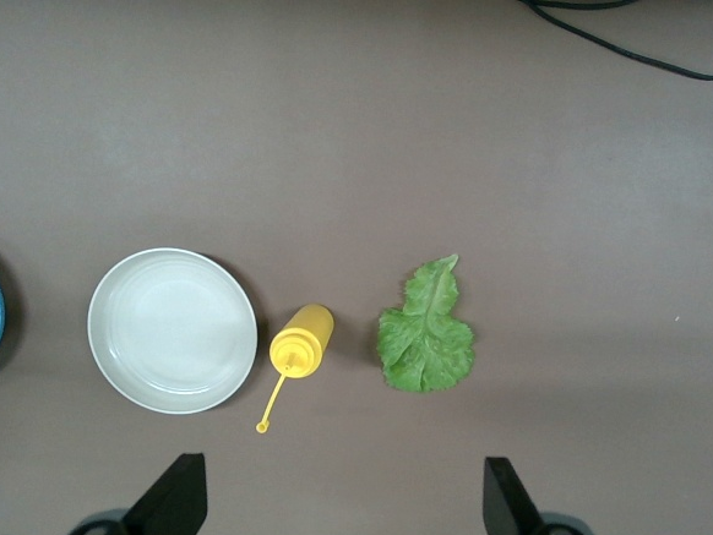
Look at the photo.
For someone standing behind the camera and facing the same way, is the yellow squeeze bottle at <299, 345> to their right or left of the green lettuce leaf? left
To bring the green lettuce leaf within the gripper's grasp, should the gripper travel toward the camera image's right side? yes
